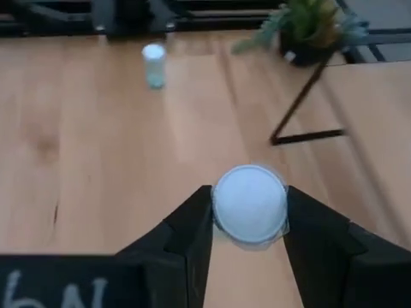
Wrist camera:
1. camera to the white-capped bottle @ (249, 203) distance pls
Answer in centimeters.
Depth: 9.1 cm.
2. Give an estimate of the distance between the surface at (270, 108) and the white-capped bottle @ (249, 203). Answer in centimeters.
It comes to 35.2 cm.
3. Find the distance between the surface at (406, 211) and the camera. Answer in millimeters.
It's 200 mm away.
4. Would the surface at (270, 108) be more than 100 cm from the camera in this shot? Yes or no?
no
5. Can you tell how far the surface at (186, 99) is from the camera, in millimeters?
Depth: 410 mm.
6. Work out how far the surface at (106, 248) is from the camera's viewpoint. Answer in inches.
About 12.0 in from the camera.
